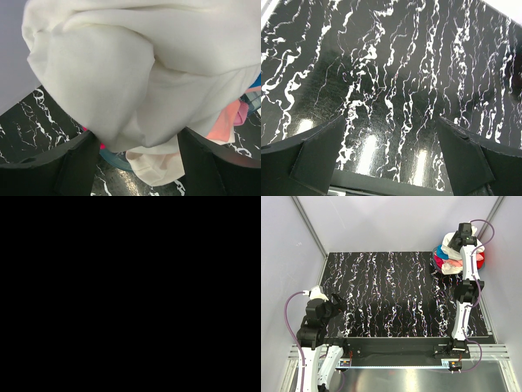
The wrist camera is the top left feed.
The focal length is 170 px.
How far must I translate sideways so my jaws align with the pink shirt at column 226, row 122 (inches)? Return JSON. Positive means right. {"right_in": 4.0}
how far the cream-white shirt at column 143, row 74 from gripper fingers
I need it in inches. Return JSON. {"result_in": 2.3}
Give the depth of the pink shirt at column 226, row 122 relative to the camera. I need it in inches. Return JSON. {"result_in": 7.8}
